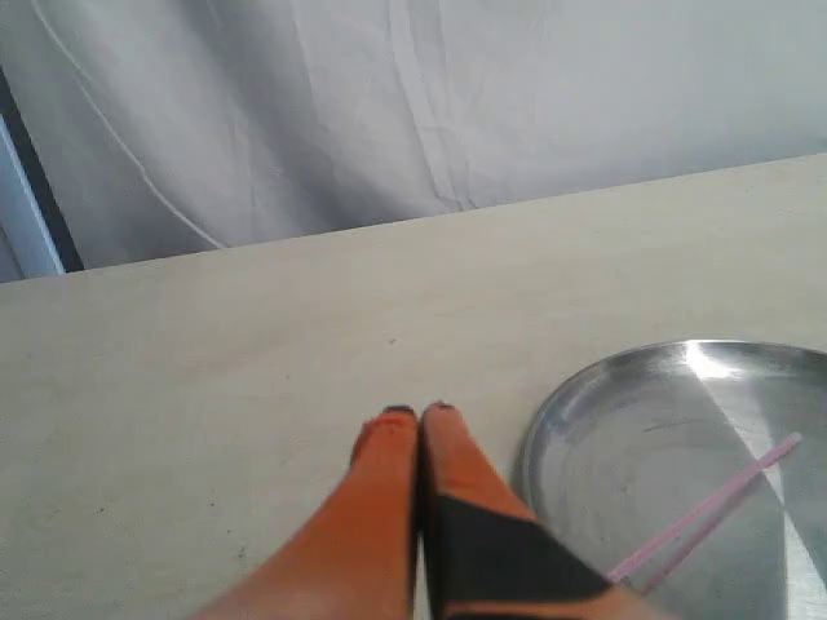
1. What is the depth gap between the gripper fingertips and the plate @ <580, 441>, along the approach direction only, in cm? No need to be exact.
Estimated 21 cm.
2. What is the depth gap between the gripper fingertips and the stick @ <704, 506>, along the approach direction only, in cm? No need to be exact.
Estimated 16 cm.
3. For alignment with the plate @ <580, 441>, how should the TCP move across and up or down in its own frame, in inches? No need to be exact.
It's 4 in to the right and 6 in down in the gripper's frame.
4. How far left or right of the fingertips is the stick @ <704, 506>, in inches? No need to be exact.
My estimate is 6 in to the right.
